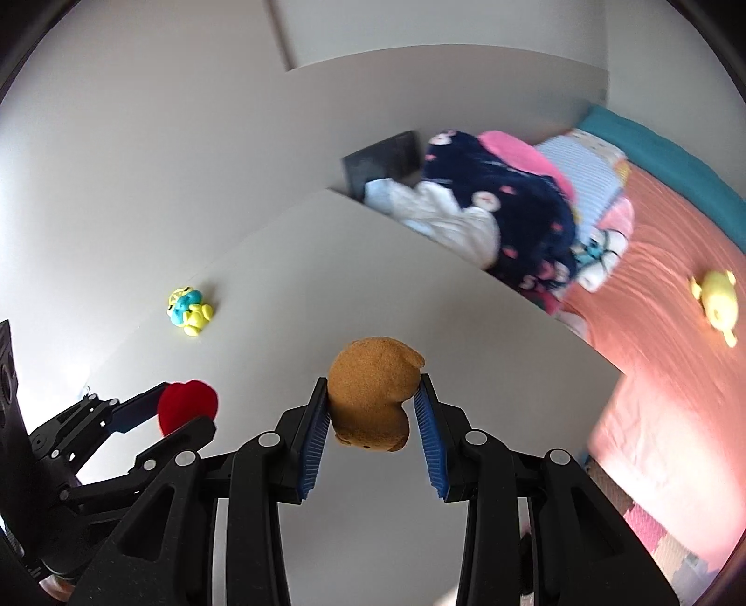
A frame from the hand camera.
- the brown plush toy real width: 3.1 centimeters
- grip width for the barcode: Not in view
